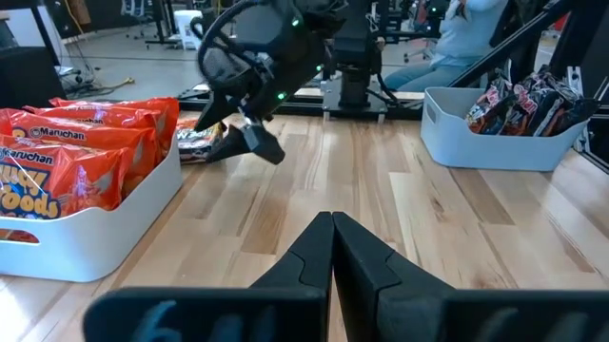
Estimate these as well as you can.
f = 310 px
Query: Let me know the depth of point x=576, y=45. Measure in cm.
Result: Measured from the camera, point x=576, y=45 is 51.5 centimeters away.
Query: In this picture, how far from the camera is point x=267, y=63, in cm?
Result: From the viewpoint of this photo, point x=267, y=63 is 34.1 centimeters away.
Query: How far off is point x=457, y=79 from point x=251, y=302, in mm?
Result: The straight-line distance between point x=251, y=302 and point x=457, y=79 is 641 millimeters.
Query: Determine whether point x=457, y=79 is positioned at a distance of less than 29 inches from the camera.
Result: Yes.
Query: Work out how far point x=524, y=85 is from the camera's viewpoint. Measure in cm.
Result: The range from the camera to point x=524, y=85 is 46.0 centimeters.
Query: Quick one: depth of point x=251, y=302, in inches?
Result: From where the picture was taken, point x=251, y=302 is about 1.4 inches away.
